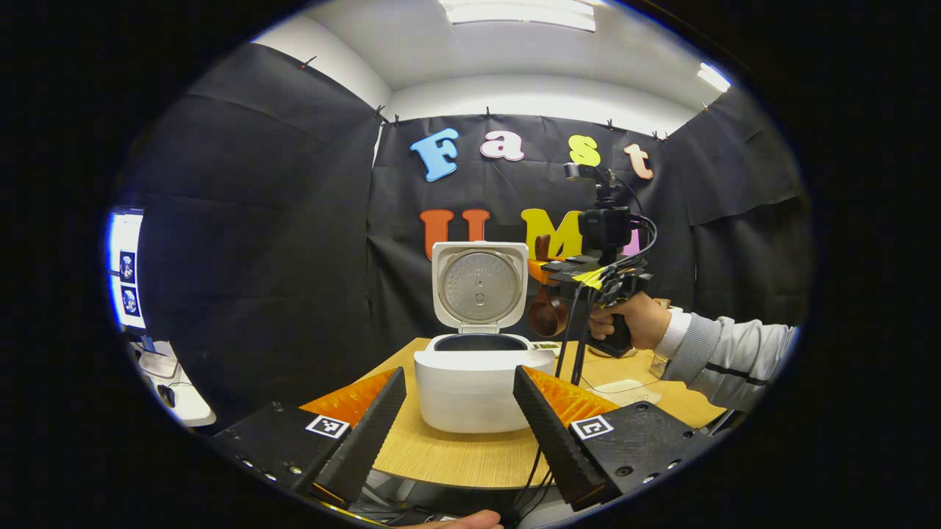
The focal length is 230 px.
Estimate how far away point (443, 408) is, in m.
0.306
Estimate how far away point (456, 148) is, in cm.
111.2
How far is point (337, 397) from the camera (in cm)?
9.0
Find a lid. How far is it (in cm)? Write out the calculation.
Location: (478, 269)
Endpoints: (432, 288), (525, 286)
Size in pixels = sqrt((525 - 432)^2 + (288 - 286)^2) = 93 px
Actual size ≈ 23.3 cm
Distance = focal length * actual size / size in pixels = 230 * 23.3 / 93 = 57.6 cm
